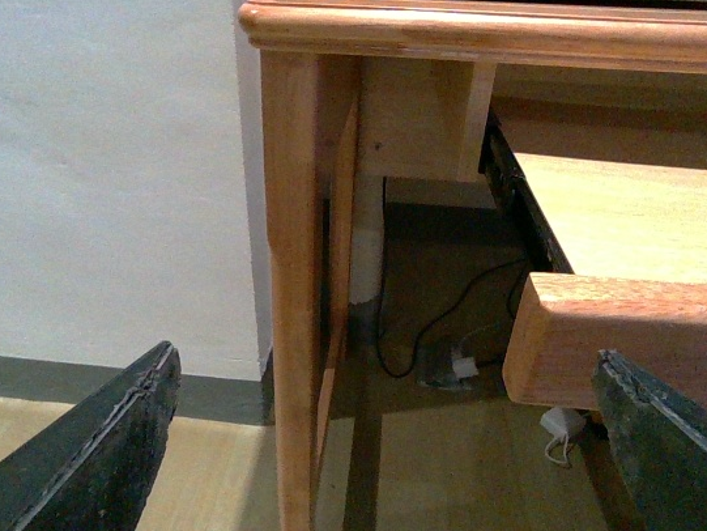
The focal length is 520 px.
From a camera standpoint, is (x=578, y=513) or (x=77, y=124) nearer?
(x=77, y=124)

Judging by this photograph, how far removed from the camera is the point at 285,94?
1.085ft

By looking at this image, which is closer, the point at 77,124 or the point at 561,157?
the point at 561,157

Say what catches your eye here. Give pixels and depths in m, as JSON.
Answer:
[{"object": "white wall", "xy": [80, 131], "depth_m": 0.690}, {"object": "wooden leg", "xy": [294, 302], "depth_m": 0.417}]

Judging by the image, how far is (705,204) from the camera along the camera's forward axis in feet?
0.930

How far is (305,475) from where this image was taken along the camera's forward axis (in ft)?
1.799

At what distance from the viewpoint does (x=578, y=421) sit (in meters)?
1.038

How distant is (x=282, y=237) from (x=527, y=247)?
0.612 feet

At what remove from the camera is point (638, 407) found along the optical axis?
89 mm

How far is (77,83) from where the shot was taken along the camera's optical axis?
653mm

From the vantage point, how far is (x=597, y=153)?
1.106 ft

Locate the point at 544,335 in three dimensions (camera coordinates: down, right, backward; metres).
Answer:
(0.023, 0.064, -0.176)

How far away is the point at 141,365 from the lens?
3.48 inches

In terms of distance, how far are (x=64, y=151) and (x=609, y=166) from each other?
68.7 cm

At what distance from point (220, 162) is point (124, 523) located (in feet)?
2.170

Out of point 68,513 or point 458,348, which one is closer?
point 68,513

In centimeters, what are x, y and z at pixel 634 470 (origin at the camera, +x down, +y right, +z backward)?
(3.5, 4.8, -9.1)

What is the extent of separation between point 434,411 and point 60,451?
105.0 centimetres
